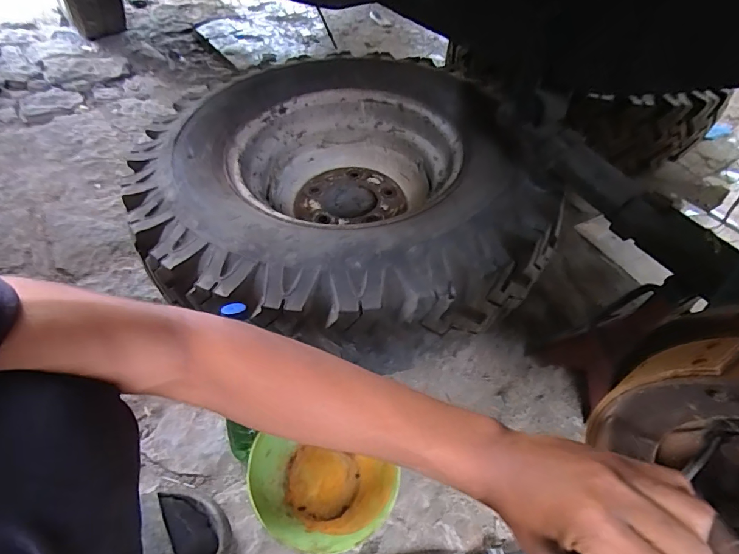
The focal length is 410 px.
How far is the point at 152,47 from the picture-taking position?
55.43 inches

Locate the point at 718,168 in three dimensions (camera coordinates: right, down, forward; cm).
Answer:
(91.1, -28.2, 108.5)

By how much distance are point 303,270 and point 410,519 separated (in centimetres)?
37.2

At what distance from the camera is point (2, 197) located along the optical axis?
897 mm

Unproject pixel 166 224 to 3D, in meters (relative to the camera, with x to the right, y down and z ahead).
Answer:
(-0.294, -0.075, 0.605)

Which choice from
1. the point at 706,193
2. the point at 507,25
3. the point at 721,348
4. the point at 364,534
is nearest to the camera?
the point at 721,348

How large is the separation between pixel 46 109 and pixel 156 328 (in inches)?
45.79

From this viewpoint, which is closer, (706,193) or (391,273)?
(391,273)

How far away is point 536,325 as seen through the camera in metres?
0.743

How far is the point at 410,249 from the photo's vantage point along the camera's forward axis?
1.865 feet

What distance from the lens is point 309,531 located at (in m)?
0.534

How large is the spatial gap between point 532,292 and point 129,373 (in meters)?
0.679

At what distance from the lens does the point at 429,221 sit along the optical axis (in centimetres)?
60.1

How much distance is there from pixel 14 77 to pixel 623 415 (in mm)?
1533

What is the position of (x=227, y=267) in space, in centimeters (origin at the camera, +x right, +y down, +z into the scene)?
(-19.3, -1.2, 56.4)

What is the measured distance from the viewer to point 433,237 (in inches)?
22.61

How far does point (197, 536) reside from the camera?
0.489 meters

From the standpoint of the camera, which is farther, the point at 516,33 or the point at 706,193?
the point at 706,193

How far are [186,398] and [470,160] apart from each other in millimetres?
594

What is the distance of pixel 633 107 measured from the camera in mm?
881

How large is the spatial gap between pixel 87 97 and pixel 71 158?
0.874 ft

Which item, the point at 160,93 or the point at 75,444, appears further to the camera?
the point at 160,93

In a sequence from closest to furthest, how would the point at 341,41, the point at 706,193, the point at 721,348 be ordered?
the point at 721,348, the point at 706,193, the point at 341,41
